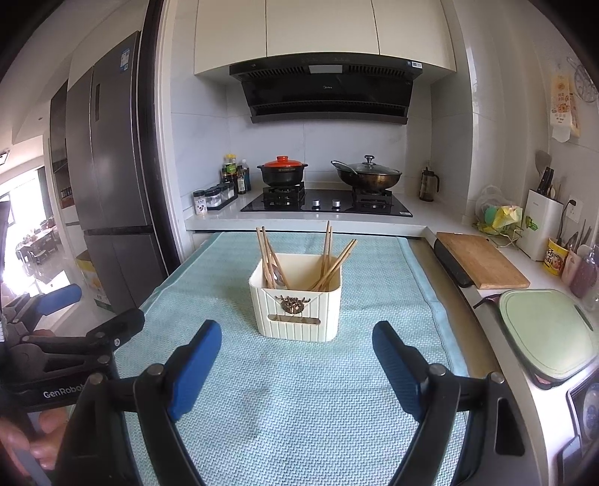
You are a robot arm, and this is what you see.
how far away is the tall grey fridge near (112, 168) from the camera in this shot
I need it in centimetres. Answer in a sentence.
The distance between the lens and the tall grey fridge near (112, 168) is 82.1 cm.
Give me the depth of the black gas hob near (325, 203). I need it in centimetres. Answer in a sentence.
The depth of the black gas hob near (325, 203) is 104.3 cm.
how far is it the pale blue-green woven cloth near (299, 403) to the wooden chopping board near (483, 261)
I need it in centimetres. Answer in a sentence.
The estimated distance from the wooden chopping board near (483, 261) to the pale blue-green woven cloth near (299, 403) is 59.8 cm.
What is the distance between the table near (423, 269) and the black gas hob near (325, 203), measured point to point? I need it in centimetres. Answer in a sentence.
The vector from the table near (423, 269) to the black gas hob near (325, 203) has a length of 56.2 cm.
I'd like the distance from the camera to the table near (423, 269). I need it in centimetres. Answer in a sentence.
The camera is separated from the table near (423, 269) by 63.3 cm.
i need the depth for the orange lid near (282, 162)
I need it in centimetres. Answer in a sentence.
The image puts the orange lid near (282, 162) at a depth of 104.2 cm.
Estimate the camera's range to the spot at pixel (125, 239). I need it in centimetres. Answer in a sentence.
The image puts the spot at pixel (125, 239) at a depth of 101.0 cm.
